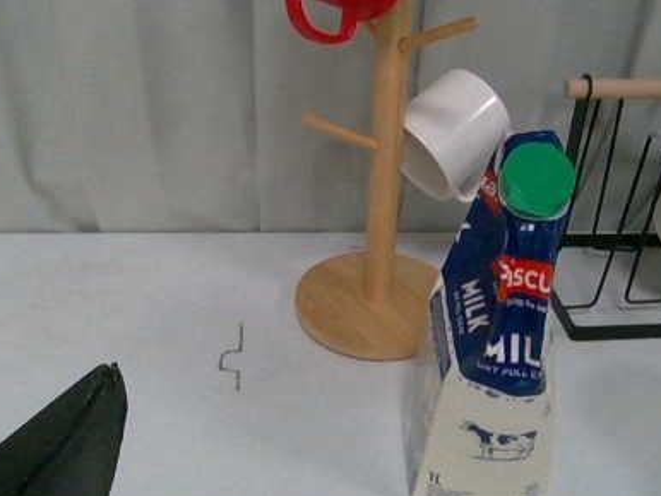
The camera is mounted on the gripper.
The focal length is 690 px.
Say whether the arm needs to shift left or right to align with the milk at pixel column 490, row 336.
It's right for the milk at pixel column 490, row 336.
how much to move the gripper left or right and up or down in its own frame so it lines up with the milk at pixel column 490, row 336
It's 2 in right and 5 in down.
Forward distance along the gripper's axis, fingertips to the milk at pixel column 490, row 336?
Something like 6 in.
